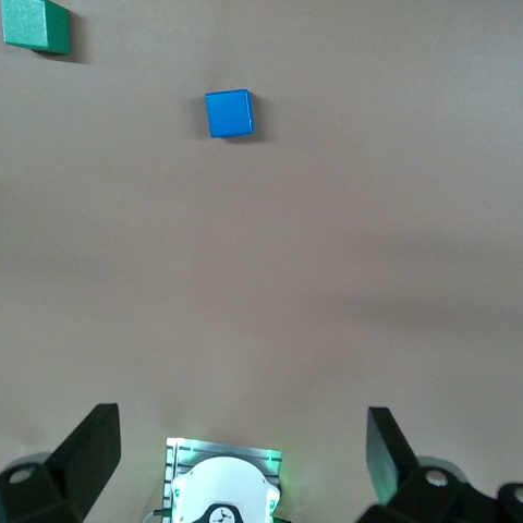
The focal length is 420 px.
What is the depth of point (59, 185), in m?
0.567
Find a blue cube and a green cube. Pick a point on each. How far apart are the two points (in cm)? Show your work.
Blue cube: pixel (231, 119), depth ~ 49.0 cm
Green cube: pixel (35, 24), depth ~ 45.6 cm
Difference in the image plane ~ 23.1 cm
Depth difference = 49.0 - 45.6 = 3.4 cm
Straight-line distance = sqrt(difference in the image plane**2 + depth difference**2) = sqrt(23.1**2 + 3.4**2) = 23.3 cm
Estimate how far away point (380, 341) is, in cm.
64.2
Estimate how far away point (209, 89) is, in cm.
52.5
